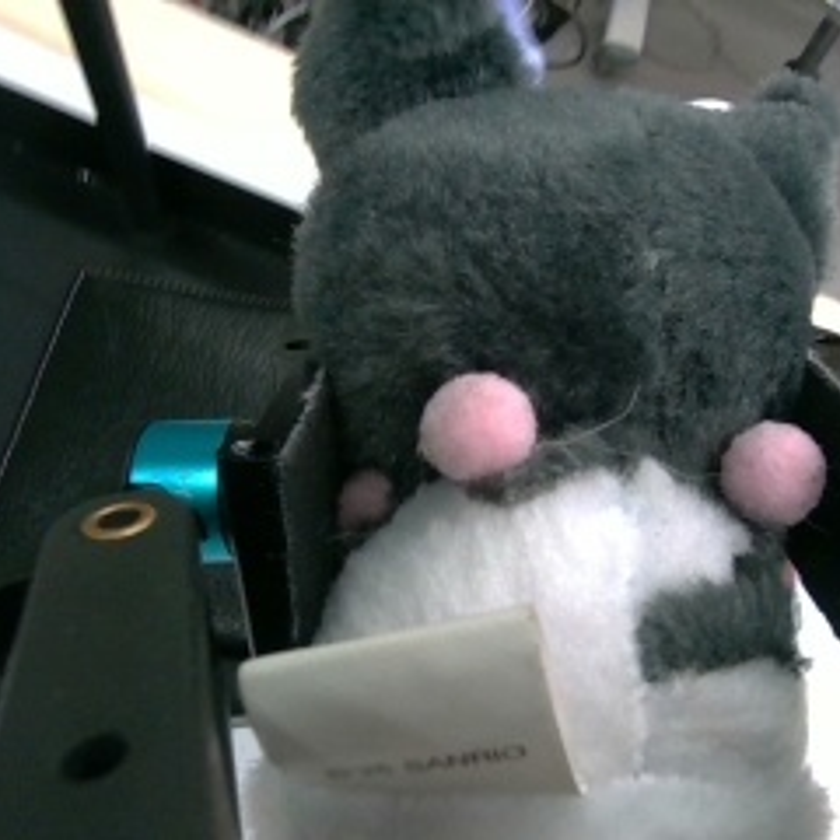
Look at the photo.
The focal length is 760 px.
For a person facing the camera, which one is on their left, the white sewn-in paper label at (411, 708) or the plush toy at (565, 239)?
the plush toy
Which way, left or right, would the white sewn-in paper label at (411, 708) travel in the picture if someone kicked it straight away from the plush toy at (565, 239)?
left
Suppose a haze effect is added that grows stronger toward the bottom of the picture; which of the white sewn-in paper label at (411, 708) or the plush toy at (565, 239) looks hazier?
the white sewn-in paper label
